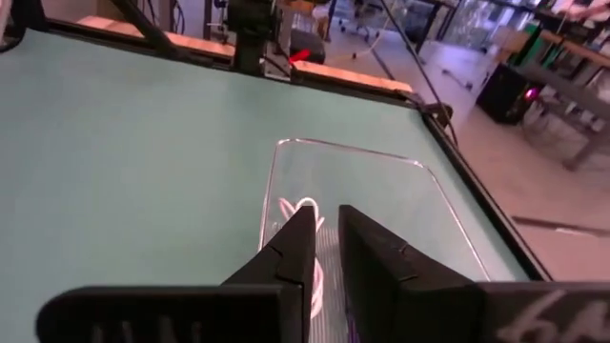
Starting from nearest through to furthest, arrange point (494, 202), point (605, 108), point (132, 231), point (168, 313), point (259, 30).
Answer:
point (168, 313)
point (132, 231)
point (494, 202)
point (259, 30)
point (605, 108)

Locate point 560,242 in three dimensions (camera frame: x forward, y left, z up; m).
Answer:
(1.747, -1.475, -0.425)

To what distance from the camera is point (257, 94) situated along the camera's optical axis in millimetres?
530

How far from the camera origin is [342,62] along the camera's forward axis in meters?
3.208

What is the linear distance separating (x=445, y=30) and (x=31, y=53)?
469.5 cm

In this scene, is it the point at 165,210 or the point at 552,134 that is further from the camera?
the point at 552,134

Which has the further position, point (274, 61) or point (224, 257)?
point (274, 61)

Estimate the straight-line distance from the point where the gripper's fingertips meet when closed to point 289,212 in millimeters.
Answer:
233

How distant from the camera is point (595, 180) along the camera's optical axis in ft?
8.034

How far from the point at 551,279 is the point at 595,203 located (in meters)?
2.581

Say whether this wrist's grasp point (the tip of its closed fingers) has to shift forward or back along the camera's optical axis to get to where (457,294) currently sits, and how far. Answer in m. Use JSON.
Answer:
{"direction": "back", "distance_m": 0.067}

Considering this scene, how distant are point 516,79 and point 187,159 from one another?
335.5cm

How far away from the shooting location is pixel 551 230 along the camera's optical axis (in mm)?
1823

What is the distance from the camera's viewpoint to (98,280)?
9.45 inches

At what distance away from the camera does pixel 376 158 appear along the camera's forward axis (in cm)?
45.8

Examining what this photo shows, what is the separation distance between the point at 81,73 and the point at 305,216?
1.696 feet

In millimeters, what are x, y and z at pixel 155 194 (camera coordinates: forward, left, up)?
(317, 152, -27)

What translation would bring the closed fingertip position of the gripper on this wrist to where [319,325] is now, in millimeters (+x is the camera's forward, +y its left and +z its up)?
(142, -3, -110)

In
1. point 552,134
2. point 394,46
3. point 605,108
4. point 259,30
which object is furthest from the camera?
point 394,46

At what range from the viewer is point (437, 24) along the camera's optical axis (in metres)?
4.155

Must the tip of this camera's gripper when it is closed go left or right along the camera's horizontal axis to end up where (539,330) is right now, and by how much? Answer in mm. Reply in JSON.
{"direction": "right", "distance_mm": 18}

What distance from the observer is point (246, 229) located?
1.017 feet

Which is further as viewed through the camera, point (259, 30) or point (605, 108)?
point (605, 108)

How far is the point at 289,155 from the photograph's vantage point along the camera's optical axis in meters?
0.417

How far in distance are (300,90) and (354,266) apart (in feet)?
1.720

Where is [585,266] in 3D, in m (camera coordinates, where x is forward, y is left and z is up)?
(1.634, -1.510, -0.524)

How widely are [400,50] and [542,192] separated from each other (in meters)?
2.616
